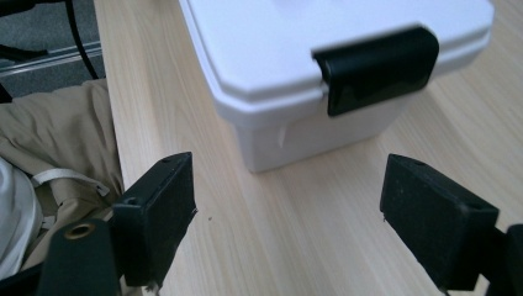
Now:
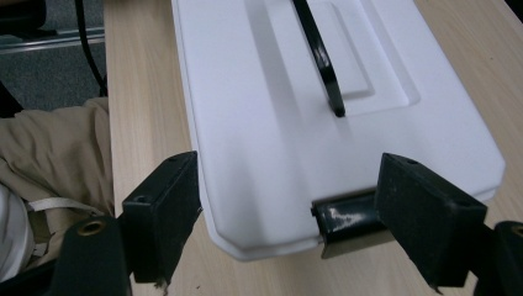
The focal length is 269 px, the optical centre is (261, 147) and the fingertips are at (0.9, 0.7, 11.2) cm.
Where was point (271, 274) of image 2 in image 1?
[282, 197]
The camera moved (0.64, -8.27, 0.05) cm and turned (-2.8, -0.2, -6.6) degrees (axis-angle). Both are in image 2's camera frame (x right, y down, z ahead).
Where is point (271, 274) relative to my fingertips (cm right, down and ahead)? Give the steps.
Same point in image 1: (282, 197)
Lens distortion: small
Without the rotation = (282, 197) rotated by (2.8, 0.2, 6.6) degrees = (278, 186)
Disparity in y = 186 - 274 = -88 px
Pixels from centre = 186 - 147 = 39 px
Depth = (focal length * move down - pixels from centre * move ahead) / disparity = (269 * (-8.27) - 39 * 0.05) / (-88) = (-2224.63 - 1.95) / (-88) = -2226.58 / (-88) = 25.3 cm
Right of the camera = (x - centre x) * depth / focal length = (271 - 261) * 25.3 / 269 = 0.9 cm
Down from the camera = (y - centre y) * depth / focal length = (274 - 147) * 25.3 / 269 = 11.9 cm
Offset = (right, down, depth) - fingertips = (0.9, 11.9, 25.3) - (0.9, 0.7, 11.2) = (0.0, 11.2, 14.1) cm
Between the fingers? no
